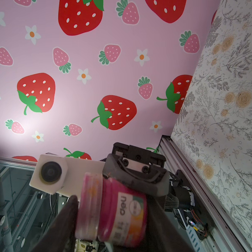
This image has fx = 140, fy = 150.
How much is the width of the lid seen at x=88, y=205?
1.1 cm
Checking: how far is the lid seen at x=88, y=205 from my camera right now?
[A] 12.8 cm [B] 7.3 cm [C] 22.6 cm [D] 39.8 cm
B
